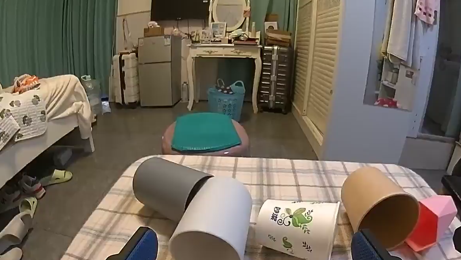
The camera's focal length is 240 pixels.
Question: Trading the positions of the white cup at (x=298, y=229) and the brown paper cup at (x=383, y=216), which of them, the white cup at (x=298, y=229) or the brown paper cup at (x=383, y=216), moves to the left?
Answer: The brown paper cup.

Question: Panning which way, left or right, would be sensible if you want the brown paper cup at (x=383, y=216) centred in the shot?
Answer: Right.

